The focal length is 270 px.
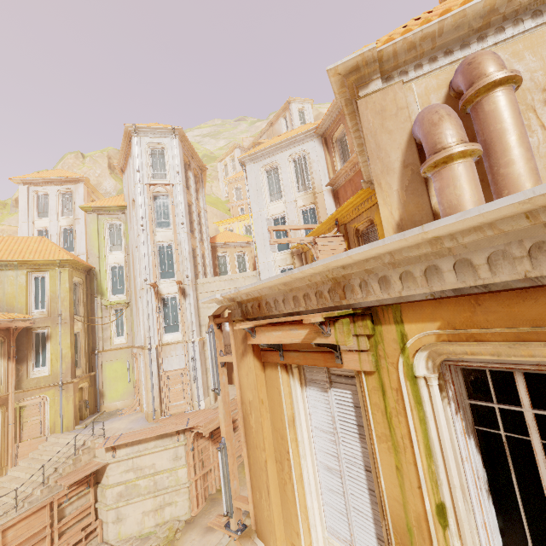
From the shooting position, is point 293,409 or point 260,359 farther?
point 260,359

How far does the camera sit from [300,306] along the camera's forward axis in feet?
12.9

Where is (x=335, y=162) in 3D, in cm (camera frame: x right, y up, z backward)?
(407, 718, -1773)

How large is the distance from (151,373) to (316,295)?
56.7ft

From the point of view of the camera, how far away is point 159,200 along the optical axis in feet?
67.8

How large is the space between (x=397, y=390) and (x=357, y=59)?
18.2 ft

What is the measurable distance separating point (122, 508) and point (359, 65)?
21228 millimetres

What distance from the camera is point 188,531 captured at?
14.4m

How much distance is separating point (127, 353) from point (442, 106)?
24954 millimetres

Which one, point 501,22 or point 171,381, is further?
point 171,381

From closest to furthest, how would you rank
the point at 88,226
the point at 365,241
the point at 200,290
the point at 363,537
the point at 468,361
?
the point at 468,361, the point at 363,537, the point at 365,241, the point at 200,290, the point at 88,226

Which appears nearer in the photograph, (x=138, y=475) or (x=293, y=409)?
(x=293, y=409)

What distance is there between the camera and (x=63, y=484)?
13.0m

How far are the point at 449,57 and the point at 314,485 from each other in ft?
24.8

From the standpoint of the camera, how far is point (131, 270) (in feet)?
75.5

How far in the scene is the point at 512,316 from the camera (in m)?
2.14

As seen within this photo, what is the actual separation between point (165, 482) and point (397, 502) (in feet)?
55.8

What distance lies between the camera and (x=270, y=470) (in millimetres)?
4691

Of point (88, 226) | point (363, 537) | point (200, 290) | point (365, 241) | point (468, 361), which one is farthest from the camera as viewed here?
point (88, 226)

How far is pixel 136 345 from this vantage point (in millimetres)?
20094

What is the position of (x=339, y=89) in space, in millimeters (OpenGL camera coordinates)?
(1368, 3757, -5578)

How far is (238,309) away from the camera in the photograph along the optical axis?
530 centimetres

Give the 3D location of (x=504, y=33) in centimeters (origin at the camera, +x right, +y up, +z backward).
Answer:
(382, 394, -450)
